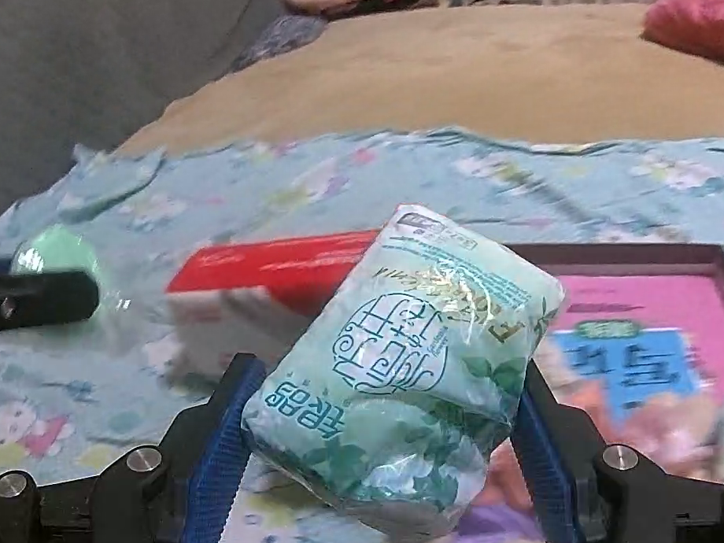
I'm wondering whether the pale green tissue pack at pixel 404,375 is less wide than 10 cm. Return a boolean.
True
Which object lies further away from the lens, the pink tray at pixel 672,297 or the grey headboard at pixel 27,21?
The grey headboard.
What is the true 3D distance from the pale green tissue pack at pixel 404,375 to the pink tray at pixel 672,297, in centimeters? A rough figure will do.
Roughly 32 cm.
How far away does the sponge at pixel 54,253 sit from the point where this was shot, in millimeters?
Roughly 147 mm.
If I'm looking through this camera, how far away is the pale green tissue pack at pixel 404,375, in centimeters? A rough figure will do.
Roughly 9 cm.
